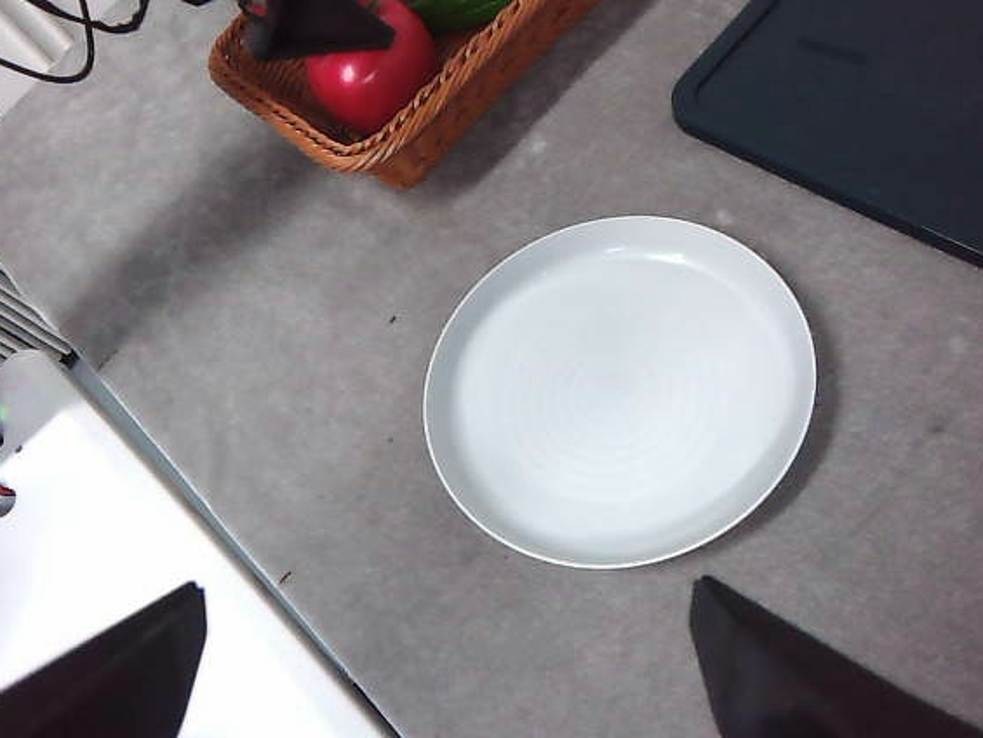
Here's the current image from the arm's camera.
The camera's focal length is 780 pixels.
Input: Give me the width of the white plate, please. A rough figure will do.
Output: I'd say 187 mm.
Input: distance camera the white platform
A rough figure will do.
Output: Looks like 483 mm.
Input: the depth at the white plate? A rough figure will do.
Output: It's about 389 mm away.
